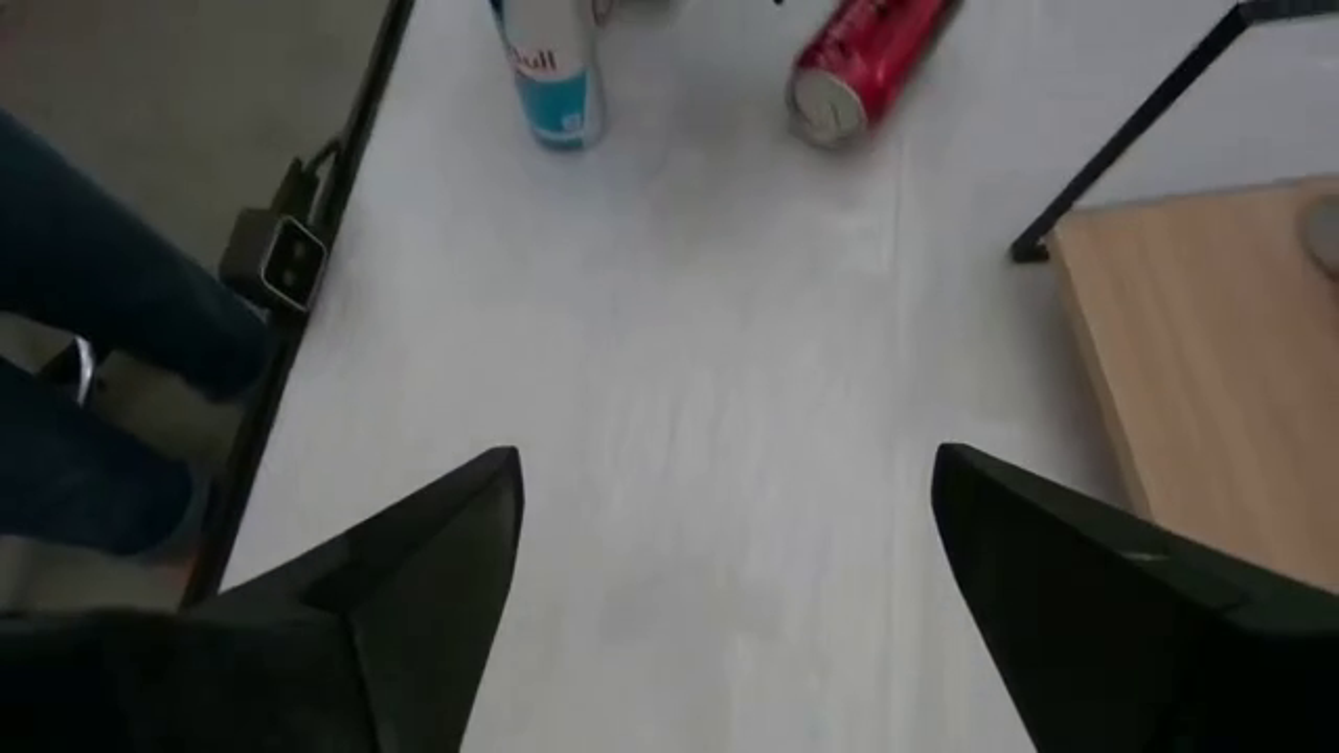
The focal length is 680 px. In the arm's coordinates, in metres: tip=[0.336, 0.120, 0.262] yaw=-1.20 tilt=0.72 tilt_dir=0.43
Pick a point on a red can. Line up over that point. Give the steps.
Red can: at (867, 61)
Going straight down, the gripper lands at: (715, 592)
Gap right in the image ≈ 0.094 m
Gap up in the image ≈ 0.283 m
Image right, in the arm's axes = (cos(yaw), sin(yaw)) = (cos(-1.20), sin(-1.20)) = (0.362, -0.932)
Image up, in the arm's axes = (-sin(yaw), cos(yaw)) = (0.932, 0.362)
Move = gap right × image right + gap up × image up = 0.094 × (0.362, -0.932) + 0.283 × (0.932, 0.362) = (0.298, 0.015) m
Goal = tip + move = (0.336, 0.120) + (0.298, 0.015) = (0.634, 0.135) m
Distance to move = √(0.298² + 0.015²) = 0.298 m
Lined up before the move (within 0.02 m)? 0.298 ≥ 0.02, so no
